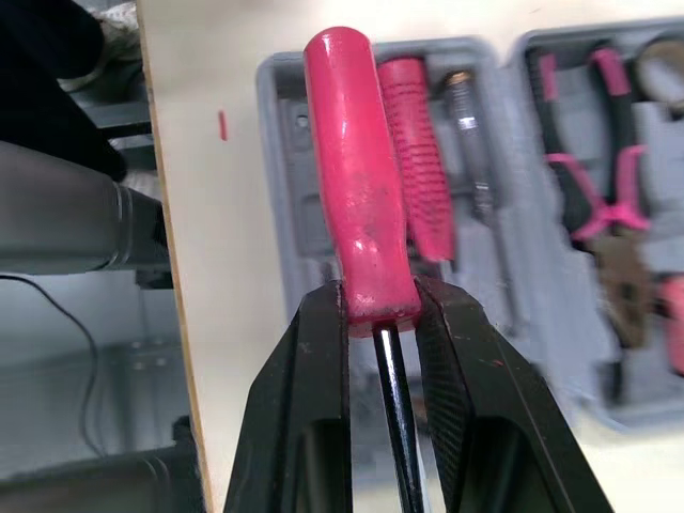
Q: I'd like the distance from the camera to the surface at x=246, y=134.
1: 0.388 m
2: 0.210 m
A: 2
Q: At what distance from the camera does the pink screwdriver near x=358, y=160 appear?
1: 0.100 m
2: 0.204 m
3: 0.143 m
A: 1
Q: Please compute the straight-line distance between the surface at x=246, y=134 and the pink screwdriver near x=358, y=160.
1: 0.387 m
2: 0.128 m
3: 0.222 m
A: 2
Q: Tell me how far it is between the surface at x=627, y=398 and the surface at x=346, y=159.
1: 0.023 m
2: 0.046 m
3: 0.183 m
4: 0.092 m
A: 3
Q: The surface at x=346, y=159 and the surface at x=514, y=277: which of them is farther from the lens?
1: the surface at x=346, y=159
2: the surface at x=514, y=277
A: 2
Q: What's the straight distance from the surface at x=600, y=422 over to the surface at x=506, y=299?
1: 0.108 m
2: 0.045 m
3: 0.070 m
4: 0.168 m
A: 3
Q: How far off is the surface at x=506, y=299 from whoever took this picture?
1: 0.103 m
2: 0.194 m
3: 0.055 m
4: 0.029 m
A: 2
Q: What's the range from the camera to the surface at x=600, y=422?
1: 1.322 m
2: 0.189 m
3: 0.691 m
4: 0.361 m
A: 2
